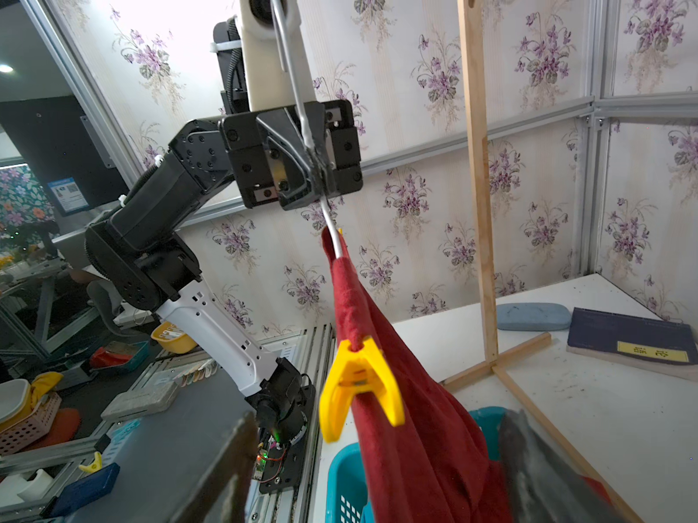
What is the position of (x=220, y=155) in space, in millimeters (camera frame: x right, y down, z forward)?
(-129, -101, 311)

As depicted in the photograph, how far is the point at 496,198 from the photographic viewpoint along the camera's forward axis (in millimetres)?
707

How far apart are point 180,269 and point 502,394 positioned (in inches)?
22.68

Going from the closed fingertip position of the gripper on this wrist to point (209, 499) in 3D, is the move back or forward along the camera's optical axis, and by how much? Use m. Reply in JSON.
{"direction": "back", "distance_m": 0.026}

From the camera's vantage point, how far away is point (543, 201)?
2.303ft

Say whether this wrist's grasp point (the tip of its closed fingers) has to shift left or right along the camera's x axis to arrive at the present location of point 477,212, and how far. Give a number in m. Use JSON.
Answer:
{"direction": "right", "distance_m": 0.186}

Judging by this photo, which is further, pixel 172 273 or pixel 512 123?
pixel 512 123

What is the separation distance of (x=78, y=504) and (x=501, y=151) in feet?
3.579

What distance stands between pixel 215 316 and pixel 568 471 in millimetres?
498

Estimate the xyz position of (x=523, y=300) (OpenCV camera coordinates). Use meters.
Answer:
(0.442, 0.091, 0.702)

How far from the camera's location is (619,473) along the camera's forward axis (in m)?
0.368

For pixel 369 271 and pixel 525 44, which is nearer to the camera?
pixel 525 44

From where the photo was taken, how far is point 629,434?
40.1cm

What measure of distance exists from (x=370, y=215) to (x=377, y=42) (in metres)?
0.342

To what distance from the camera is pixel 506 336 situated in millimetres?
619

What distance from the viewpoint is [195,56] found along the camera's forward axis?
0.616 metres

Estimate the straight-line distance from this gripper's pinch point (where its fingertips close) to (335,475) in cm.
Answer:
36.2

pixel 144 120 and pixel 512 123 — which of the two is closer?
pixel 512 123

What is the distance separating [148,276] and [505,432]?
18.68 inches

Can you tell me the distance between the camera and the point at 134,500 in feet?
1.901

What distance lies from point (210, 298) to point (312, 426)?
11.97 inches

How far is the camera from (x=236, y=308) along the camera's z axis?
87.0cm

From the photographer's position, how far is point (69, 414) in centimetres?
114.5

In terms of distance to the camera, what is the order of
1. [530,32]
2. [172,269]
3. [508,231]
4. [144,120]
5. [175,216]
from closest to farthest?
[175,216] < [172,269] < [530,32] < [144,120] < [508,231]

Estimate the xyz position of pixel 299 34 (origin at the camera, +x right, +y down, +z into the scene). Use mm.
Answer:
(-32, -143, 201)

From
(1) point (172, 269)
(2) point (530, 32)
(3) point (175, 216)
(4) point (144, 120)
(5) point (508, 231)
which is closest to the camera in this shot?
(3) point (175, 216)

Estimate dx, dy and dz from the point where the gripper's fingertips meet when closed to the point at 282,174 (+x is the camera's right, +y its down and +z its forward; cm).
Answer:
(-5.8, -11.2, 13.3)
